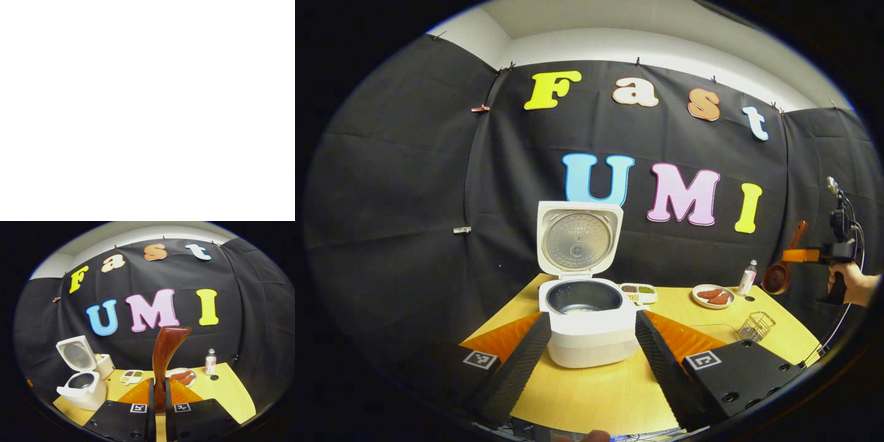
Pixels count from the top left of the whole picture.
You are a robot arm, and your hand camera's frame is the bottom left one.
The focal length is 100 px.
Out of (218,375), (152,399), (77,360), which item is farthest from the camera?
(77,360)

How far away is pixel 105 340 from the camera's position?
2.715 feet

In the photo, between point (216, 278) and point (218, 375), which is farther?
point (216, 278)

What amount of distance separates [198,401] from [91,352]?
58.2 centimetres

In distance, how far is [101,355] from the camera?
0.77 metres

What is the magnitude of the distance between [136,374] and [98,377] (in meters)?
0.28

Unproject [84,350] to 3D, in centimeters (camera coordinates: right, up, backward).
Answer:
(-35.4, -11.5, -46.1)

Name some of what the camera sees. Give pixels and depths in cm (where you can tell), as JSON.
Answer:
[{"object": "pale box", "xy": [105, 365], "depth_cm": 68.6}, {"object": "cooker", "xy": [84, 390]}]

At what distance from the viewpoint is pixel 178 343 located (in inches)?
3.71

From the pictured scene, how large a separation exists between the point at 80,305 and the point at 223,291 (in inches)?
50.21

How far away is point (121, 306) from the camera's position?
730 mm

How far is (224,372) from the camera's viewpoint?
0.40 m

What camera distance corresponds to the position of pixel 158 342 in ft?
0.32

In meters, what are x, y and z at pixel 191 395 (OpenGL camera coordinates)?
(0.043, -0.075, -0.073)

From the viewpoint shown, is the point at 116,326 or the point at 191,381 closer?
the point at 191,381

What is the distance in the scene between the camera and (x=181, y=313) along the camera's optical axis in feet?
2.11

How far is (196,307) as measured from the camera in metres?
0.61
